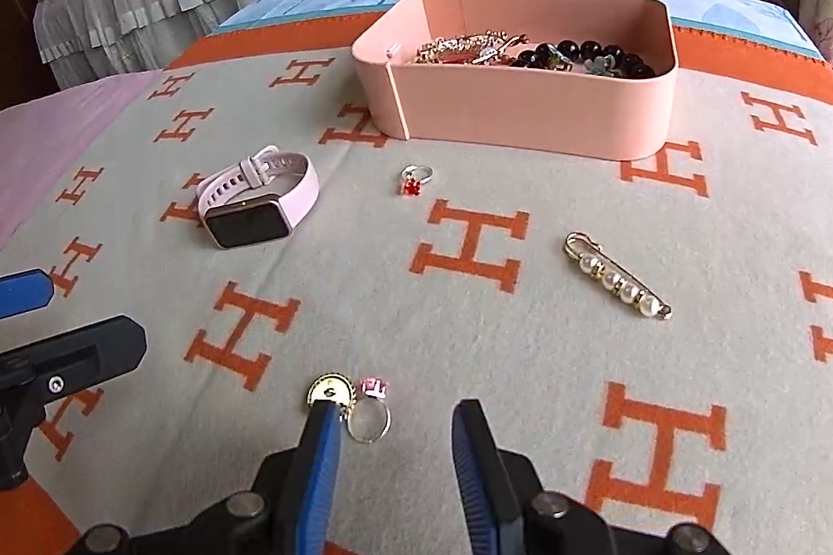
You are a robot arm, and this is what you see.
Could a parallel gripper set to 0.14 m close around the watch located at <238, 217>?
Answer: yes
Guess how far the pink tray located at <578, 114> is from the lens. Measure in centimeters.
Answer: 20.4 cm
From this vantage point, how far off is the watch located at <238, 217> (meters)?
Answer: 0.221 m
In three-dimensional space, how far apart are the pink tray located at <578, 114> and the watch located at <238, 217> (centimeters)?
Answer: 17.0 cm
